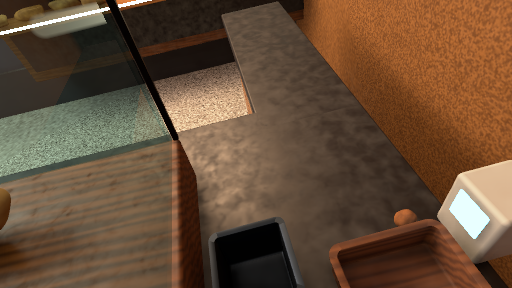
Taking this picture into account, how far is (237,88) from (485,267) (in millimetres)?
2500

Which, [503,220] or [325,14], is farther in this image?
[325,14]

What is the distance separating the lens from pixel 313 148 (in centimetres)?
87.9

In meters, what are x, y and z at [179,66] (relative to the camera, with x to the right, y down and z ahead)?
(-0.825, -0.836, 3.158)

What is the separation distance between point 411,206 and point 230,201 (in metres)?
0.449

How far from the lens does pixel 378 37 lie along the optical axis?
1606mm

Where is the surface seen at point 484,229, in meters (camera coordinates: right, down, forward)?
(0.413, 0.155, 0.529)

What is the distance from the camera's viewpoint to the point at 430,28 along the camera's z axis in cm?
120.4

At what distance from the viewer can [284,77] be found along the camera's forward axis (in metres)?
1.174

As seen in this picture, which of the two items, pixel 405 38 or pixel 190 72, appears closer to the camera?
pixel 405 38

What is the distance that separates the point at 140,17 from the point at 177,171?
229.5 cm

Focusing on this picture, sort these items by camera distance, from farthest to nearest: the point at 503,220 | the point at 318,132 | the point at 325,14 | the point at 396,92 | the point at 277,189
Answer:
the point at 325,14, the point at 396,92, the point at 318,132, the point at 277,189, the point at 503,220

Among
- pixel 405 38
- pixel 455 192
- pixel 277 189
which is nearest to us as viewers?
pixel 455 192

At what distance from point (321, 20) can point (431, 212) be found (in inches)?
80.96

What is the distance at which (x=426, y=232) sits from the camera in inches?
23.39

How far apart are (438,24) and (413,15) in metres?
0.161

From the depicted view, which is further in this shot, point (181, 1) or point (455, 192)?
point (181, 1)

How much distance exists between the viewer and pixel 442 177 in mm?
1370

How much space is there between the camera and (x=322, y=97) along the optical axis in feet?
3.432

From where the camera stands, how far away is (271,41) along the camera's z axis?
1412mm

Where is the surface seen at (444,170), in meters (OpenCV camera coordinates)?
(0.865, 0.122, 1.343)

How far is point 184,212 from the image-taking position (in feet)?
2.031

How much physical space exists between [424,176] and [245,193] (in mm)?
1146
